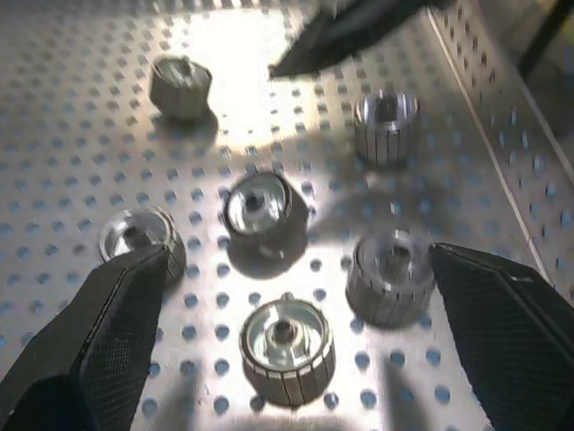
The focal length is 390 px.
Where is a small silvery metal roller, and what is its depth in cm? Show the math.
Position in the image: (386, 117)
Edges: (386, 93), (386, 164)
Size in the image = 164 − 93 = 71 px
Physical size ≈ 3.8 cm
Depth = focal length × physical size / size in the image = 390 × 3.8 / 71 = 20.9 cm
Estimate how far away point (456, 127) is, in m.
0.221
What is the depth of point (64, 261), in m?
0.193
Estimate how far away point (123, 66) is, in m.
0.265
